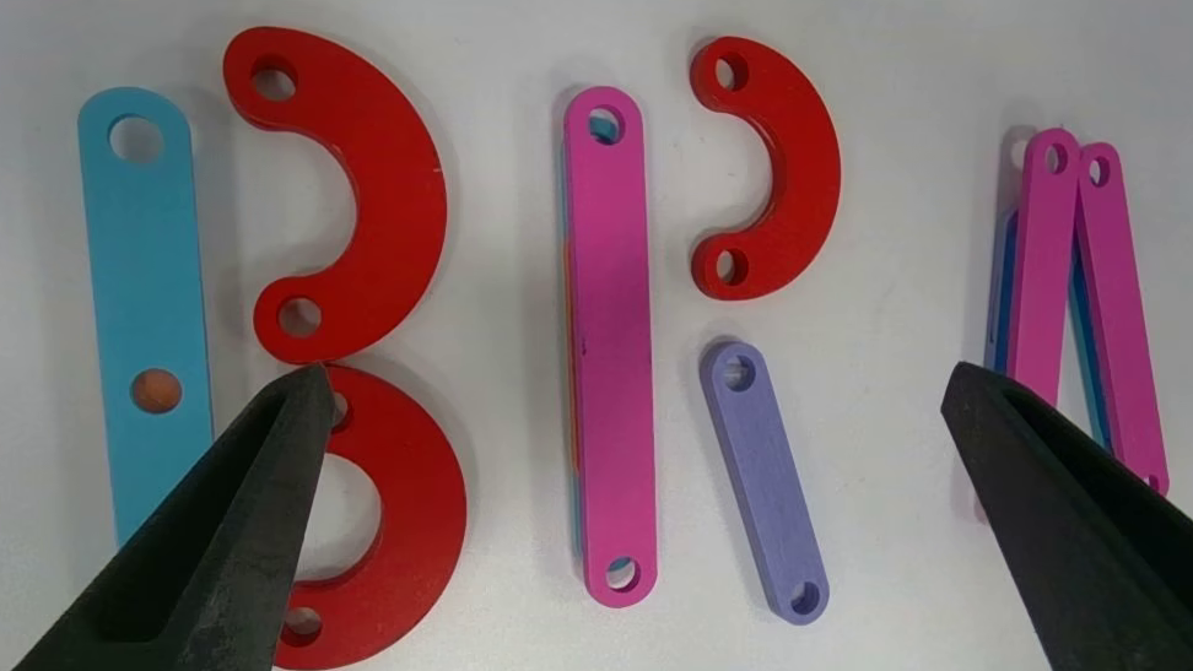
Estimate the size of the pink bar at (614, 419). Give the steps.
True span ≈ 13.2 cm
Edge pixels: (600, 87), (623, 607)
Span in pixels = √((623 - 600)² + (607 - 87)²) = 521 px
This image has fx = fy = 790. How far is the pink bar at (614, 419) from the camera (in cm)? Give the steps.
Depth = focal length · true span / span in pixels = 790 · 13.2 / 521 = 20.0 cm
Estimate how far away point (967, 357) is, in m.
0.255
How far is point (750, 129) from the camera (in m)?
0.218
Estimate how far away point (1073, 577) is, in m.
0.090
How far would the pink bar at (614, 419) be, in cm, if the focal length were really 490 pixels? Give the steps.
Depth = focal length · true span / span in pixels = 490 · 13.2 / 521 = 12.4 cm
